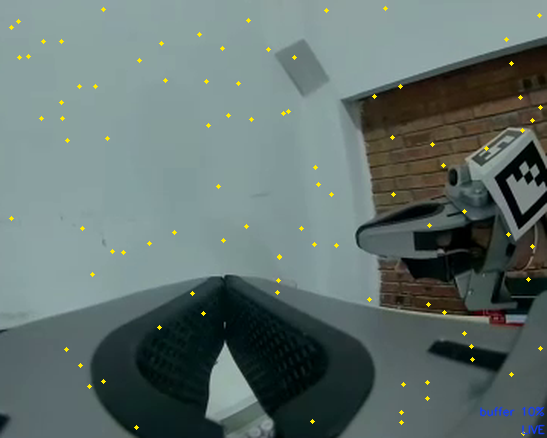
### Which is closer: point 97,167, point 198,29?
Point 97,167.

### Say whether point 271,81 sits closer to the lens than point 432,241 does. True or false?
False.

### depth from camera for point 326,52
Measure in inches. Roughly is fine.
34 in.

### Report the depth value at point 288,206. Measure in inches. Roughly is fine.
35 in.

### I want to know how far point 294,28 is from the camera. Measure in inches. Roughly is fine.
32 in.

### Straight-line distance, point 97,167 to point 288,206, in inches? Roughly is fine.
26 in.

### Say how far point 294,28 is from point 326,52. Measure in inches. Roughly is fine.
7 in.

